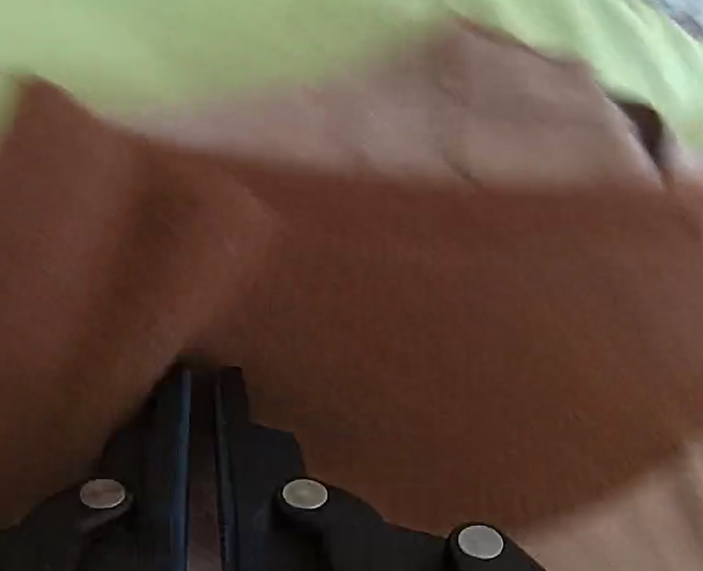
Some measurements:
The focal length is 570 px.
In this picture, how far from the camera is point <175, 486>?
[A] 13.3 cm
[B] 7.7 cm
[C] 22.8 cm
[D] 39.1 cm
B
how far is it point <451, 570> to point <175, 486>
[A] 4.1 cm
[B] 2.8 cm
A
depth from camera for point <296, 311>
[A] 12.1 cm
[B] 6.5 cm
[C] 22.4 cm
[D] 41.5 cm
A
Where along the depth axis is point <271, 441>, counting from the camera?
[A] 6.4 cm
[B] 13.0 cm
[C] 9.1 cm
C
